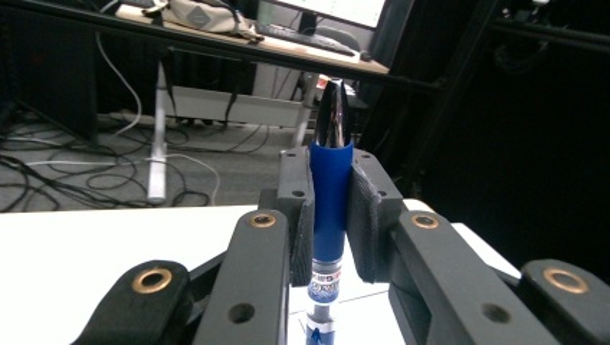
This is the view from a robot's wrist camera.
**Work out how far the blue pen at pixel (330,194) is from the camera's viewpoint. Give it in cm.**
10.6 cm.

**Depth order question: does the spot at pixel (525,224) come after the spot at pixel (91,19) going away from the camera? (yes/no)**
Yes.

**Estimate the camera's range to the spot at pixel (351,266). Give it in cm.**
39.0 cm.

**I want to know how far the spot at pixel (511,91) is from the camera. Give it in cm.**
100.0 cm.

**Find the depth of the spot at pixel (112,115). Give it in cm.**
162.7 cm.

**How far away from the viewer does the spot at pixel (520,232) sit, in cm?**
99.0 cm.

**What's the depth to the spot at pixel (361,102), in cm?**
194.8 cm.

